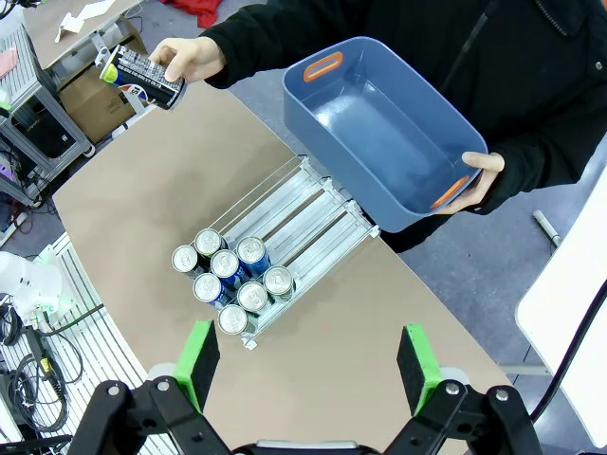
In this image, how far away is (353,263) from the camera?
2.416 feet

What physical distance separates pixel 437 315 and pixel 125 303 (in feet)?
2.33

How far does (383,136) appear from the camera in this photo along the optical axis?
21.86 inches

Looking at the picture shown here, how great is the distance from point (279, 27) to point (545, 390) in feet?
6.83

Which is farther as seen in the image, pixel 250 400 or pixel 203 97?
pixel 203 97

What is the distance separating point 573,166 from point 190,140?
0.88 meters

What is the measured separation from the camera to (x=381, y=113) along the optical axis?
567 mm

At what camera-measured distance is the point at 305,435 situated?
0.62 metres

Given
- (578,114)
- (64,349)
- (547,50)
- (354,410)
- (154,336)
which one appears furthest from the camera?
(64,349)

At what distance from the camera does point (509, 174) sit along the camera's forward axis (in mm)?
458

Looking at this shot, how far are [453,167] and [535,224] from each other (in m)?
1.69

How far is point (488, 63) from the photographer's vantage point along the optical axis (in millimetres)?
455

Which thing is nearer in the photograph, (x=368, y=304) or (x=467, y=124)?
(x=467, y=124)

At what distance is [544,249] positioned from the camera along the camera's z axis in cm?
170.2

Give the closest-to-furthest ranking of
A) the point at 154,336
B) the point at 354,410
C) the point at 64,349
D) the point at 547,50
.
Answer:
the point at 547,50, the point at 354,410, the point at 154,336, the point at 64,349

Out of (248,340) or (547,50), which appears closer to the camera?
(547,50)

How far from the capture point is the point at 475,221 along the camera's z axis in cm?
176.0

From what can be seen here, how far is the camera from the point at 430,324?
693 millimetres

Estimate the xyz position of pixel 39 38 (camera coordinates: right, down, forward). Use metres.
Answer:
(-1.351, -1.023, 1.149)

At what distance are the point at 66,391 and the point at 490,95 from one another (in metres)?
1.26

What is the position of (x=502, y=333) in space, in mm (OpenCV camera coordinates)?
(1080, 518, 1572)

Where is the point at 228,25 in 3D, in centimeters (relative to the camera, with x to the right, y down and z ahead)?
(-12.2, -34.9, 47.8)

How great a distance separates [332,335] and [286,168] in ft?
1.32
